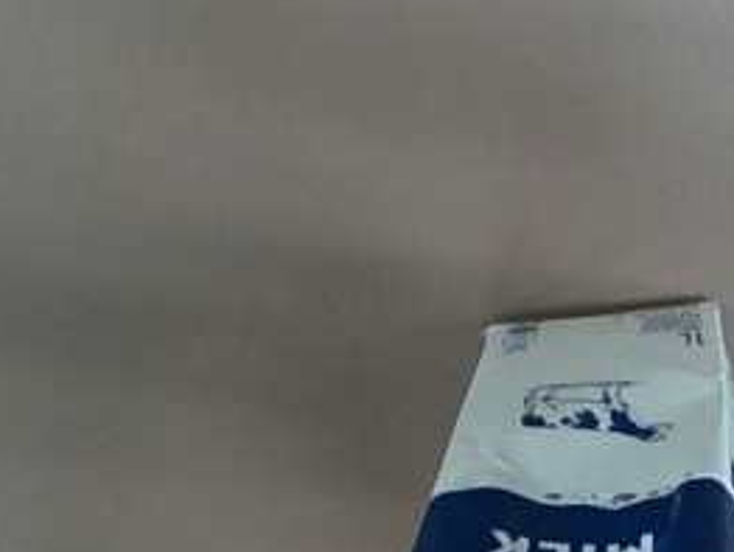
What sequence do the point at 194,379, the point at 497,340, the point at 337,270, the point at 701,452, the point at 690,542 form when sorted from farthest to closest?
the point at 194,379 > the point at 337,270 > the point at 497,340 > the point at 701,452 > the point at 690,542

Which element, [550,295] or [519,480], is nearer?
[519,480]

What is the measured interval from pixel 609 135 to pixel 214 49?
0.12 metres

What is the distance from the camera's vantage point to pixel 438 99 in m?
0.34

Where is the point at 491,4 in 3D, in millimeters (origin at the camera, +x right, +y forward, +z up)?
(37, 324, 78)

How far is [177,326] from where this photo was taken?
0.38 meters

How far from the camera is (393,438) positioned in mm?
371

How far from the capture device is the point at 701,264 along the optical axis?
0.33 m

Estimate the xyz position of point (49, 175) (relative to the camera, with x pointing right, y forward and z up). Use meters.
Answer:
(-0.101, 0.374, 0.031)

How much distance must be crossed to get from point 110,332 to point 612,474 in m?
0.20

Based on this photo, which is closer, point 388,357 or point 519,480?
point 519,480

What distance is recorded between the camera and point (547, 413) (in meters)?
0.27

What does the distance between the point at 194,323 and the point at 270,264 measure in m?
0.04

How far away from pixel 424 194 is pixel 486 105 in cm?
3.4

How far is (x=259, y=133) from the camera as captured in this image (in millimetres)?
352

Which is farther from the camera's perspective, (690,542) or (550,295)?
(550,295)

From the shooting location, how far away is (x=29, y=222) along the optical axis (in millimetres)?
380

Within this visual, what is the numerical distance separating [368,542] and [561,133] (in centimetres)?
16.0

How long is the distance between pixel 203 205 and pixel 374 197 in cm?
5.6

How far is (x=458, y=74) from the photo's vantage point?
33.2 centimetres

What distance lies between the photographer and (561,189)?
334 mm

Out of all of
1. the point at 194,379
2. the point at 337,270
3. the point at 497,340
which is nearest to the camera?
the point at 497,340

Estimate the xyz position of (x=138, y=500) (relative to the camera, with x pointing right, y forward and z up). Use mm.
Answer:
(-82, 402, -82)
